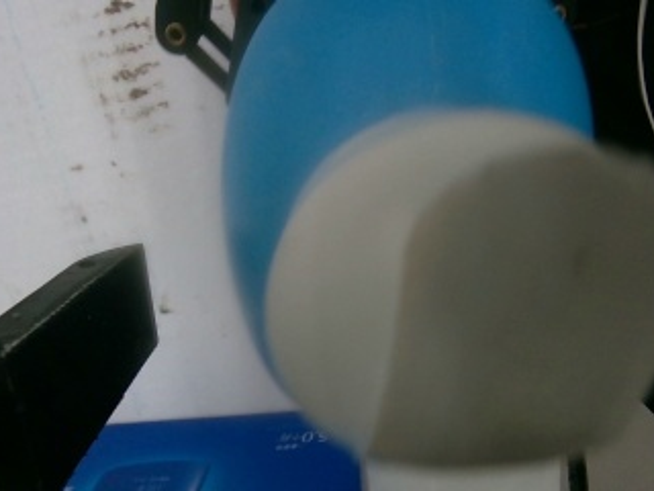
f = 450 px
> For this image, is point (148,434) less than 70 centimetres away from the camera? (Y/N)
Y
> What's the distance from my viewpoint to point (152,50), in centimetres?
24.8 centimetres from the camera.
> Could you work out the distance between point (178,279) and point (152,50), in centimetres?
Roughly 13.7 centimetres in a straight line.
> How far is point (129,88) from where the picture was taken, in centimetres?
Approximately 25.4 centimetres.
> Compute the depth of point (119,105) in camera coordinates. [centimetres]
I'd estimate 25.7 centimetres.
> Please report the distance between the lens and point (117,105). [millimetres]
The camera is 257 millimetres from point (117,105).
